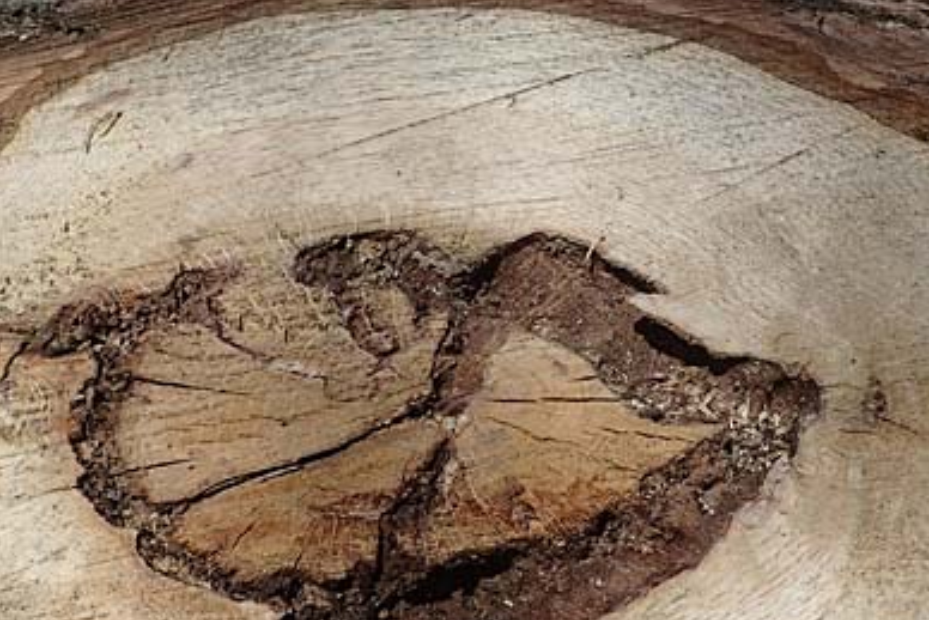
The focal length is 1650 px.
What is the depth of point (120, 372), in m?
0.506
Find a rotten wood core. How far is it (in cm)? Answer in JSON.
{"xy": [415, 448], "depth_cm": 50.8}
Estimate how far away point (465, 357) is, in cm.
51.2
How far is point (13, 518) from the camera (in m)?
0.505
